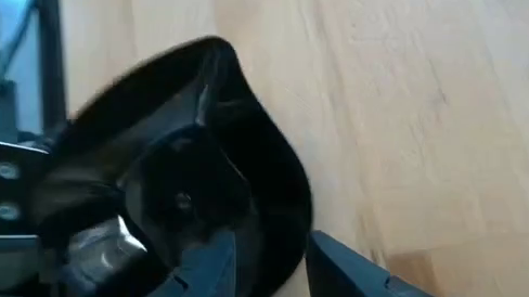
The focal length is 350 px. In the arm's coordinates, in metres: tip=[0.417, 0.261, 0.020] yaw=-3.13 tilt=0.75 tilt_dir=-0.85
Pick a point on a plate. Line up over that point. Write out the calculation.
Plate: pixel (245, 164)
Going straight down, the gripper lands at: (285, 245)
Error right in the image ~ -0.007 m
Error up in the image ~ 0.026 m
Image right, in the arm's axes = (cos(yaw), sin(yaw)) = (cos(-3.13), sin(-3.13)) = (-1.000, -0.012)
Image up, in the arm's axes = (-sin(yaw), cos(yaw)) = (0.012, -1.000)
Move = error right * image right + error up * image up = -0.007 * (-1.000, -0.012) + 0.026 * (0.012, -1.000) = (0.007, -0.026) m
New position = tip + move = (0.417, 0.261) + (0.007, -0.026) = (0.424, 0.235) m
Distance to move = sqrt(0.007**2 + (-0.026)**2) = 0.027 m
Already lined up (within 0.02 m)? 0.027 >= 0.02, so no
